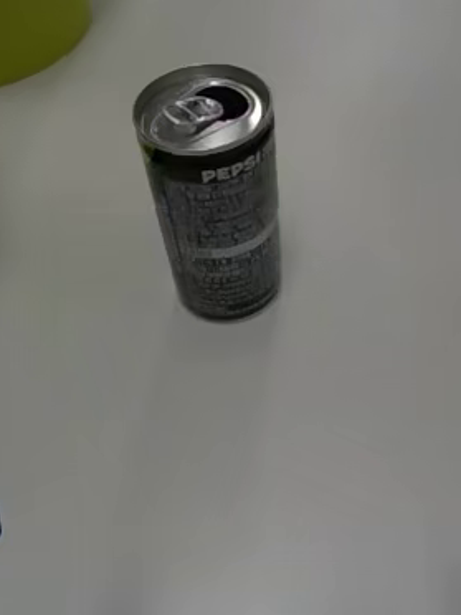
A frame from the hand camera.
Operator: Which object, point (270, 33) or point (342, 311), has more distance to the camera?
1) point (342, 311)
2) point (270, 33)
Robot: 2)
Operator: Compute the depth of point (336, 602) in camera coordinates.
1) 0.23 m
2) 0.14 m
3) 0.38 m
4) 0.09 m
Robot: 1)
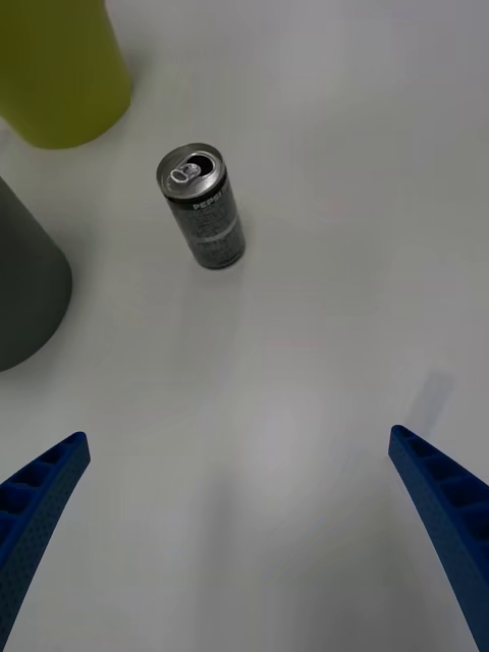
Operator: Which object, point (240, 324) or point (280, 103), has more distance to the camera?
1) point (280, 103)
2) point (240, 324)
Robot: 1)
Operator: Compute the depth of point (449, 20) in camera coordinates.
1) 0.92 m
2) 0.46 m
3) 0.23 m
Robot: 2)
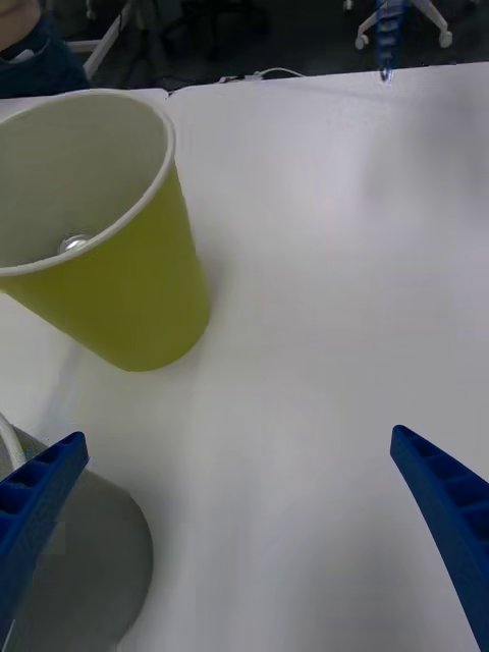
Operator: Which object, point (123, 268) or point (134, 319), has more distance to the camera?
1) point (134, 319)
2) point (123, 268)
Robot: 1)
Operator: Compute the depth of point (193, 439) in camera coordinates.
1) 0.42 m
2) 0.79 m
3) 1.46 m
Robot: 1)
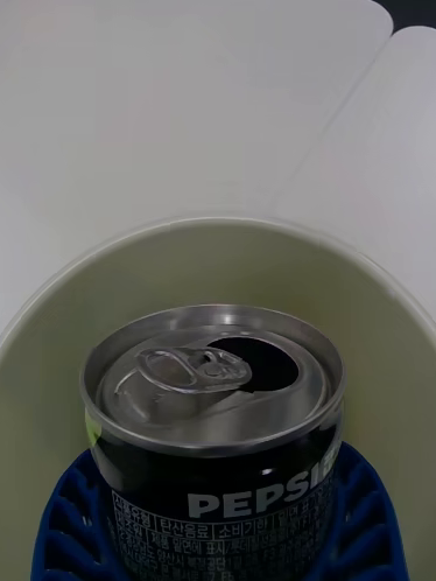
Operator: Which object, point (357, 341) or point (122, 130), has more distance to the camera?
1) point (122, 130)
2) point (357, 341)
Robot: 1)
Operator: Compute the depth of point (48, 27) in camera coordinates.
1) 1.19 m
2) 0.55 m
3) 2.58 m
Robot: 2)
